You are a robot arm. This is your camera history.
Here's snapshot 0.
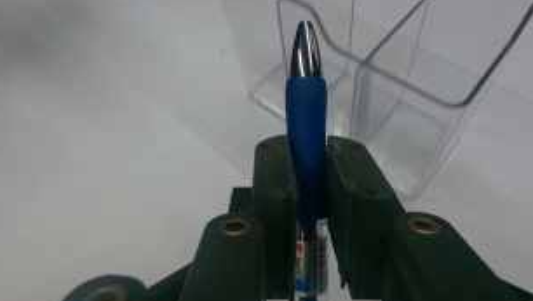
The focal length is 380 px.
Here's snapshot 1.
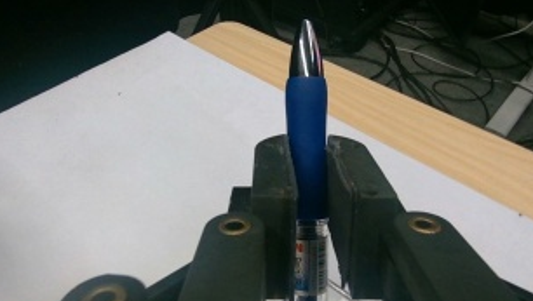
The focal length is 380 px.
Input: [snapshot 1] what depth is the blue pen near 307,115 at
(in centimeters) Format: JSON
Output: {"estimate_cm": 9.6}
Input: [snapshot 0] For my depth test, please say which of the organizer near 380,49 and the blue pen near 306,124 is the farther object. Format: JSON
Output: {"estimate": "organizer"}
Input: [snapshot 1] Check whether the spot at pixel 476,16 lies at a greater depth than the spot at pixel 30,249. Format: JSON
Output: {"estimate": true}
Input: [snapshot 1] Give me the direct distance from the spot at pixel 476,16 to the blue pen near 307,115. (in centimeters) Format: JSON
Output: {"estimate_cm": 150.2}
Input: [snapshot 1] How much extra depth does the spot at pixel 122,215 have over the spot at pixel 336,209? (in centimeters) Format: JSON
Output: {"estimate_cm": 19.1}
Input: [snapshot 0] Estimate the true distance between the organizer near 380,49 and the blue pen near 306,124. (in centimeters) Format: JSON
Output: {"estimate_cm": 8.6}
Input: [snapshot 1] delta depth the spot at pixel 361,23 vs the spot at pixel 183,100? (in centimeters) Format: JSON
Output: {"estimate_cm": 119.0}
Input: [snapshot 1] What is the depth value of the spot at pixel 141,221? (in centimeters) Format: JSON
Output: {"estimate_cm": 27.3}
